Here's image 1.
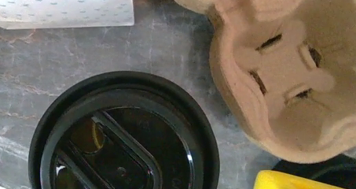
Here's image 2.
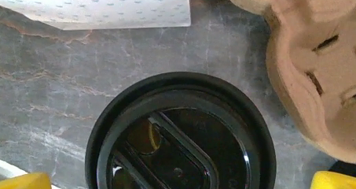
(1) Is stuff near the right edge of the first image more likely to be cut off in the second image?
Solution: Yes.
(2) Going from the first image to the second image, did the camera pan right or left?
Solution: Left.
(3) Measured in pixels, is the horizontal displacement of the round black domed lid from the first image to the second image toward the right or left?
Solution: Right.
